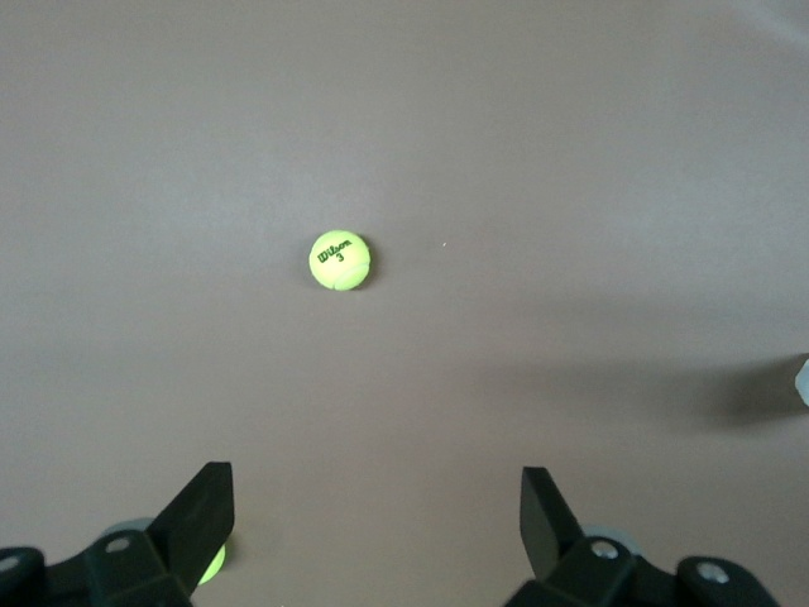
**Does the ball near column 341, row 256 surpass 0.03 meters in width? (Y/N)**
Y

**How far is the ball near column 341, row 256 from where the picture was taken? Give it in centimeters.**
~54.0 centimeters

